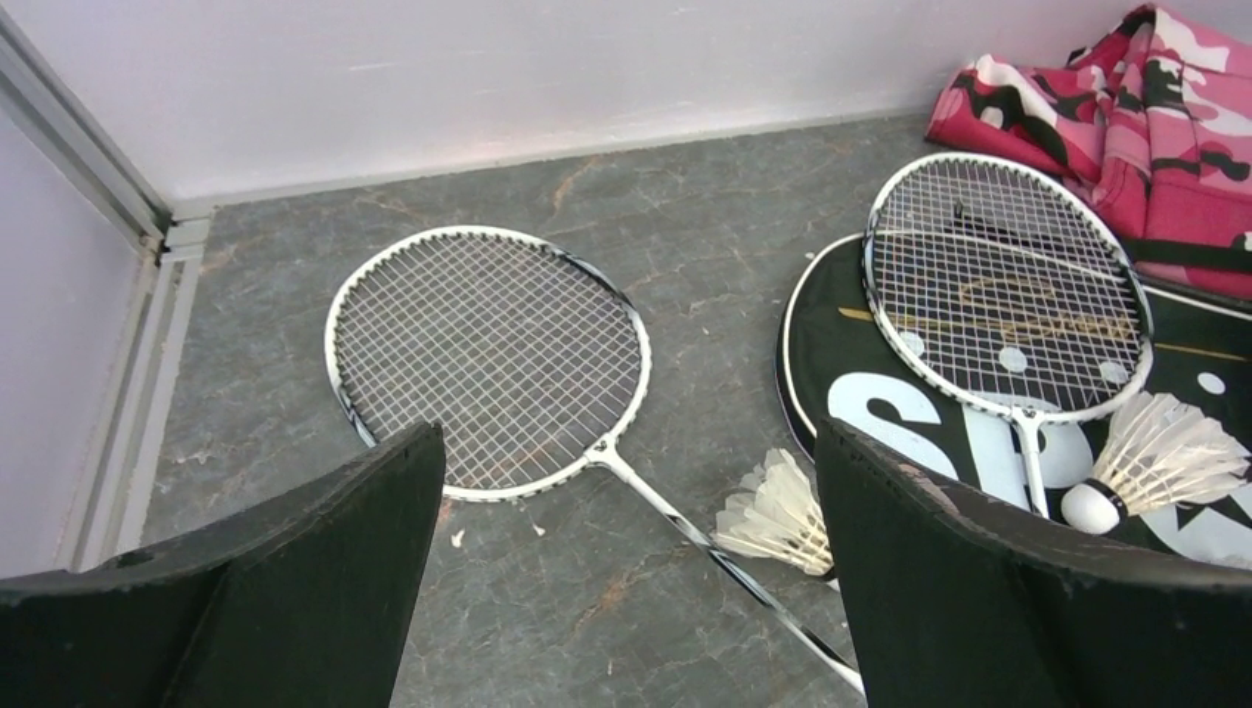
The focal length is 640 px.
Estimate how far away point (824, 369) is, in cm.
40.6
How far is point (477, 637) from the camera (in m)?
0.341
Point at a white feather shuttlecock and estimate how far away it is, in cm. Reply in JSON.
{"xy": [771, 527], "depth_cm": 32.8}
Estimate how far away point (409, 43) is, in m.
0.476
